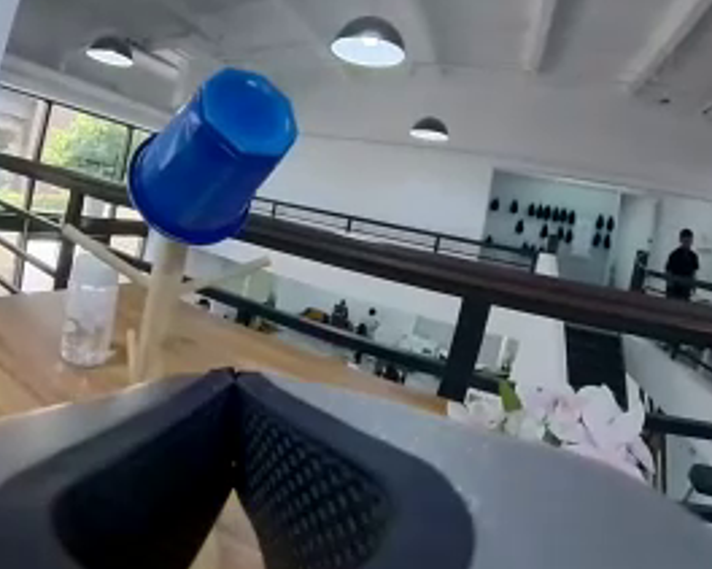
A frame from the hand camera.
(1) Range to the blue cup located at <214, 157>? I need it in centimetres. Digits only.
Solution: 14.8
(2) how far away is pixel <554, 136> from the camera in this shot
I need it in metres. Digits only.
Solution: 5.854
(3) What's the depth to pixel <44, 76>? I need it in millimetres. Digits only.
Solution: 3341
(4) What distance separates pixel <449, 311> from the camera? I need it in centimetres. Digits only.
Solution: 663.5
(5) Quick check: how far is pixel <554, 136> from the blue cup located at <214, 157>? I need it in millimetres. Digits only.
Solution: 6803
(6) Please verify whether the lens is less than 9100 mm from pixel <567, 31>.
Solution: Yes.
